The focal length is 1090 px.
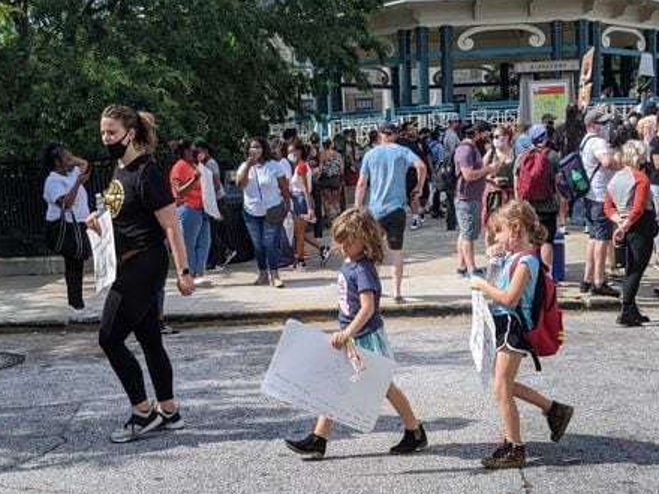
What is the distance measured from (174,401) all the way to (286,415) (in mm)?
698

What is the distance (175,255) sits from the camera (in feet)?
20.5

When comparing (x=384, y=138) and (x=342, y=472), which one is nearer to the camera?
(x=342, y=472)

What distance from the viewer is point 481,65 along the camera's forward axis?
32105mm

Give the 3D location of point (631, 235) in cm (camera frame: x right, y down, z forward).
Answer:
(260, -10, 945)

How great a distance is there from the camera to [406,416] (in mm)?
5655

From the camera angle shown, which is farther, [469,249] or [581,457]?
[469,249]

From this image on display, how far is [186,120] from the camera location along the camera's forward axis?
16469 millimetres

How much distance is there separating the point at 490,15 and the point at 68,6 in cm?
1428

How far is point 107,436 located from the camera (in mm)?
6331

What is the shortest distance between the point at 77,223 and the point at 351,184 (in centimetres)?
1002

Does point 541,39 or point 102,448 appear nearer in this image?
point 102,448

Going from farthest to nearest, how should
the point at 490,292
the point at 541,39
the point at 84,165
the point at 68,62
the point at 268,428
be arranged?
the point at 541,39, the point at 68,62, the point at 84,165, the point at 268,428, the point at 490,292

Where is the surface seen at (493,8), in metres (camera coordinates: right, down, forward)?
(3.95, -5.74, 26.75)

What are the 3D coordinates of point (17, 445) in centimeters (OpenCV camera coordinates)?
(-178, 113, 621)

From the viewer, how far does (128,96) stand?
14.7 m

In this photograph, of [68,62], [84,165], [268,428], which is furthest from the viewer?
[68,62]

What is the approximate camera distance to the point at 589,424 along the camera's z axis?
6219 millimetres

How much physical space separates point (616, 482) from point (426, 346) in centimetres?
386

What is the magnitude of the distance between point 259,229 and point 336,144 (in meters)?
8.37

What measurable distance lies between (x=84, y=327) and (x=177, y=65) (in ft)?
22.2

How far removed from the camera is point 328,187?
695 inches

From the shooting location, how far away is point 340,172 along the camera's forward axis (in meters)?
18.6
